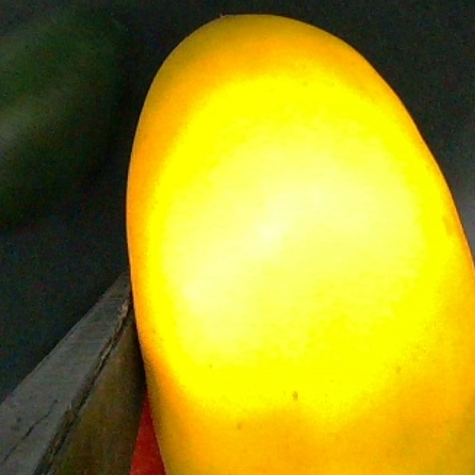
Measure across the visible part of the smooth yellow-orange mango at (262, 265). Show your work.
Real size: about 4.8 cm
Endpoints: (131, 280), (468, 244)
Size in pixels = sqrt((468 - 131)^2 + (280 - 244)^2) = 339 px
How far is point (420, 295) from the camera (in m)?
0.074
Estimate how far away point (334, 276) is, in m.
0.072
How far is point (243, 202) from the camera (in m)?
0.074
